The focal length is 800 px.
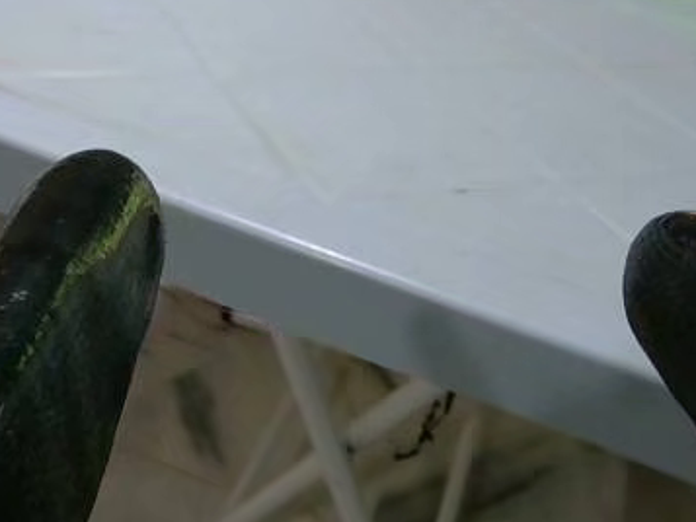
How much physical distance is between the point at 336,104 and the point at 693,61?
0.277 meters

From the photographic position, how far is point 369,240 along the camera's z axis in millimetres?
310

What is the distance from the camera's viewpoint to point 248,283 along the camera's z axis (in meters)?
0.308

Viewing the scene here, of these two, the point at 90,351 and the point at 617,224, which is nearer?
the point at 90,351

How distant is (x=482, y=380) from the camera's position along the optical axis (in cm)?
29.0

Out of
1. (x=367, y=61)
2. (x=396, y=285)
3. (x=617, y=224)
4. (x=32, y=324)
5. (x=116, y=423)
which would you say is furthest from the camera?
(x=367, y=61)

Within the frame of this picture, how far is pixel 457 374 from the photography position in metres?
0.292

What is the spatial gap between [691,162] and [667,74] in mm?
115

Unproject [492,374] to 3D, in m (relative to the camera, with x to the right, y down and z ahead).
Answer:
(0.051, 0.040, 0.288)

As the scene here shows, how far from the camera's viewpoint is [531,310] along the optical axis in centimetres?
29.0

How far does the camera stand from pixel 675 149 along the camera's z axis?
1.354 ft

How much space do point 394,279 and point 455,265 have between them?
30 millimetres

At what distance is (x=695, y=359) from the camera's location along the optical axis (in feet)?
0.300

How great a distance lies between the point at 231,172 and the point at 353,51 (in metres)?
0.148

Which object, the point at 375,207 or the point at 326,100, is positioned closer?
the point at 375,207

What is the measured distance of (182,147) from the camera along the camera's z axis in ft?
1.123

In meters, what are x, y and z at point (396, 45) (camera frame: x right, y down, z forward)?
(0.028, -0.127, 0.459)

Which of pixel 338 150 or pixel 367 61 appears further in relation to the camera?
pixel 367 61

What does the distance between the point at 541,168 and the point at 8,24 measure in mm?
284

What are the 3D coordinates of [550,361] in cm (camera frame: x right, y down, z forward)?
(7.0, 3.4, 28.1)

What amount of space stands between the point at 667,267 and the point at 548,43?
0.437 meters

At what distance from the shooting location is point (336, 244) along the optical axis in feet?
1.001

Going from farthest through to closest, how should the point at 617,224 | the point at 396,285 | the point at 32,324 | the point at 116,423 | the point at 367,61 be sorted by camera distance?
the point at 367,61 > the point at 617,224 > the point at 396,285 > the point at 116,423 > the point at 32,324
